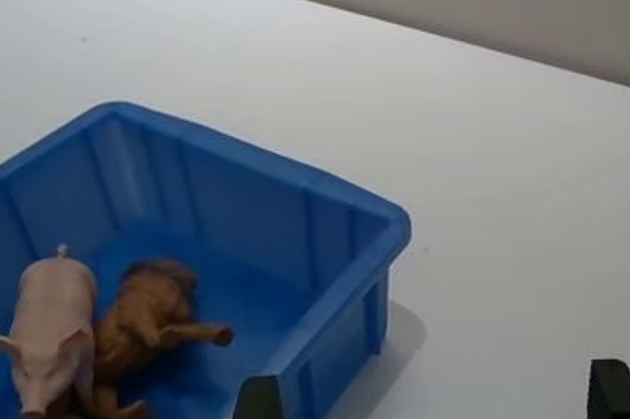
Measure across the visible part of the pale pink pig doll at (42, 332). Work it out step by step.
Physical size ≈ 3.0 cm
Endpoints: (10, 331), (92, 335)
Apparent size = sqrt((92 - 10)^2 + (335 - 331)^2) = 82 px
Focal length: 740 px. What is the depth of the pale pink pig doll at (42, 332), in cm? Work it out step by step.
Distance = focal length * physical size / apparent size = 740 * 3.0 / 82 = 27.1 cm
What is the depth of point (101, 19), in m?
0.583
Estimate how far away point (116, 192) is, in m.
0.381
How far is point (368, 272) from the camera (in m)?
0.285
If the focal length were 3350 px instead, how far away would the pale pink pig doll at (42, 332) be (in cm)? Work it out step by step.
Distance = focal length * physical size / apparent size = 3350 * 3.0 / 82 = 122.6 cm
